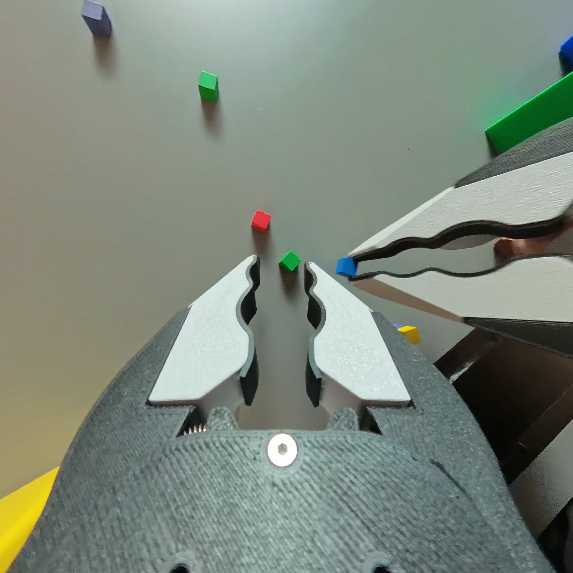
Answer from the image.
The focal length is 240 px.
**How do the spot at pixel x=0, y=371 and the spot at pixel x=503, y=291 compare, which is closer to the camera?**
the spot at pixel x=503, y=291

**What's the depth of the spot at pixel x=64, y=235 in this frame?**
14.3 centimetres

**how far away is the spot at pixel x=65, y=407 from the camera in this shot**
14.0 centimetres

